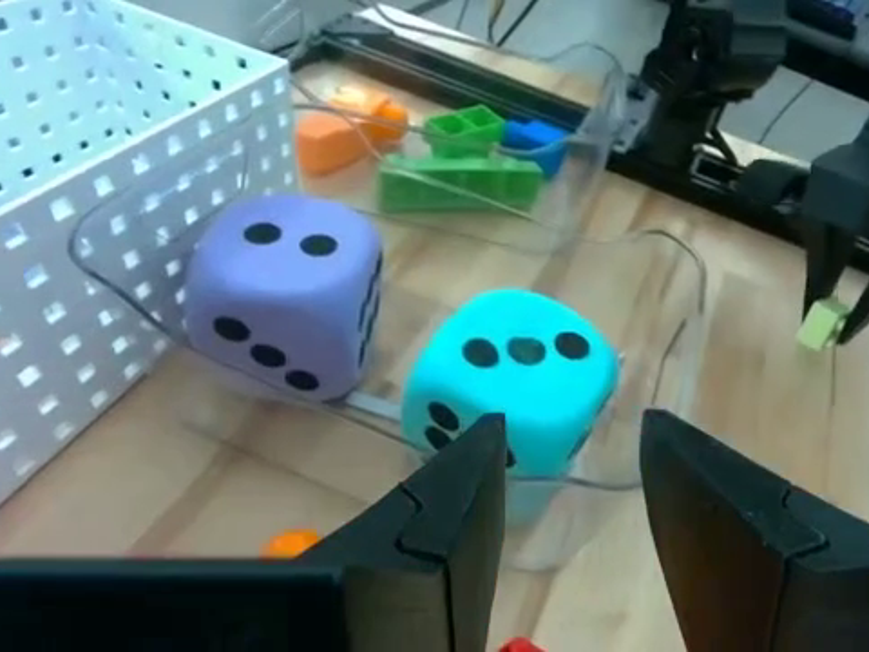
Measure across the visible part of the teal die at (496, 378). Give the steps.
Actual size ~ 8.1 cm
Endpoints: (429, 341), (591, 432)
Size in pixels = sqrt((591 - 429)**2 + (432 - 341)**2) = 186 px
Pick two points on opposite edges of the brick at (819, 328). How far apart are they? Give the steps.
Actual size ~ 3.9 cm
Endpoints: (809, 349), (834, 299)
Size in pixels = sqrt((834 - 809)**2 + (349 - 299)**2) = 56 px
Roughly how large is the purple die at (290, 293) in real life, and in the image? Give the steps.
Actual size ~ 9.1 cm
Endpoints: (183, 269), (377, 313)
Size in pixels = sqrt((377 - 183)**2 + (313 - 269)**2) = 199 px
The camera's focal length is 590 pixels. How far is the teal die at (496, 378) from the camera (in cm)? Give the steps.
Depth = focal length * actual size / size in pixels = 590 * 8.1 / 186 = 25.7 cm
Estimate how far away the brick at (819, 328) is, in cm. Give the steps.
Depth = focal length * actual size / size in pixels = 590 * 3.9 / 56 = 41.1 cm
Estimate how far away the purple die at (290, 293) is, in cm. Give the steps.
Depth = focal length * actual size / size in pixels = 590 * 9.1 / 199 = 27.0 cm
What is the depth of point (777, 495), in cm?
7.1
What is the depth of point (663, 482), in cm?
9.1
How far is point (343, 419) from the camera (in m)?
0.317
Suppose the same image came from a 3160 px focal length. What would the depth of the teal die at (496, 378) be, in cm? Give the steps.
Depth = focal length * actual size / size in pixels = 3160 * 8.1 / 186 = 137.6 cm
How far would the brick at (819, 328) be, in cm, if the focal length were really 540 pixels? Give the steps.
Depth = focal length * actual size / size in pixels = 540 * 3.9 / 56 = 37.6 cm
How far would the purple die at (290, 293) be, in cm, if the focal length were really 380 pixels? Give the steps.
Depth = focal length * actual size / size in pixels = 380 * 9.1 / 199 = 17.4 cm
